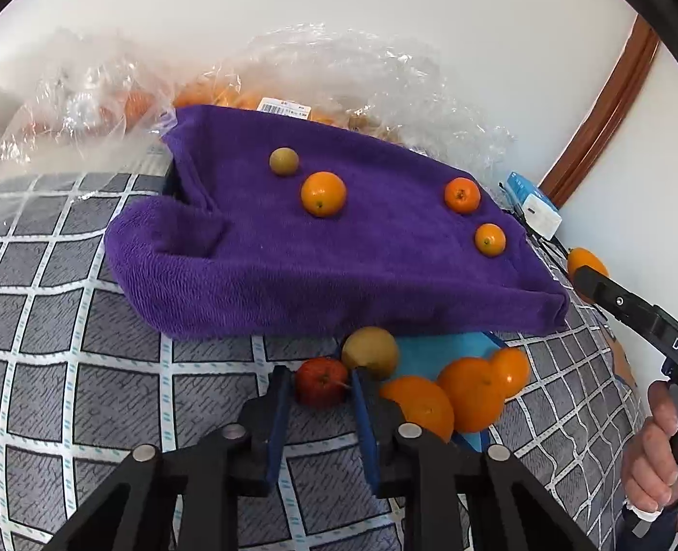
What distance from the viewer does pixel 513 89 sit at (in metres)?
0.407

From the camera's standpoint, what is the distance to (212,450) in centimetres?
6.3

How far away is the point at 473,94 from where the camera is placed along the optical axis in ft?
1.346

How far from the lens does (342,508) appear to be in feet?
0.304

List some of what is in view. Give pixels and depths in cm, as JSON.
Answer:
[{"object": "blue mat", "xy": [441, 346], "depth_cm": 17.4}, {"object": "small red fruit", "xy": [320, 382], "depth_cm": 11.3}, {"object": "greenish-yellow fruit", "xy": [369, 353], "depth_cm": 12.7}]

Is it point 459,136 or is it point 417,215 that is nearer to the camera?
point 417,215

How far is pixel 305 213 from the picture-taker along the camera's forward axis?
0.666ft

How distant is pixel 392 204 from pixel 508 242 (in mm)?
140

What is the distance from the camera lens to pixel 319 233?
0.194 metres

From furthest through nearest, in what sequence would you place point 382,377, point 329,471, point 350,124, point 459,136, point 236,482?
point 459,136 > point 350,124 > point 382,377 > point 329,471 > point 236,482

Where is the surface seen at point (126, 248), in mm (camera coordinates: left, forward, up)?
(83, 95, 12)

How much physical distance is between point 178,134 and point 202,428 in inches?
6.92

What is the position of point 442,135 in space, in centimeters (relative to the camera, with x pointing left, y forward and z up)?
(-15.8, 39.3, 21.2)

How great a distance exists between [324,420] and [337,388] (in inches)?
0.74

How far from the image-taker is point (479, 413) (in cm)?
12.3

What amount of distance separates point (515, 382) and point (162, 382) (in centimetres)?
18.7

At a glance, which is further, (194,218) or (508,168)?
(508,168)

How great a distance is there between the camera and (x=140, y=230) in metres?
0.100
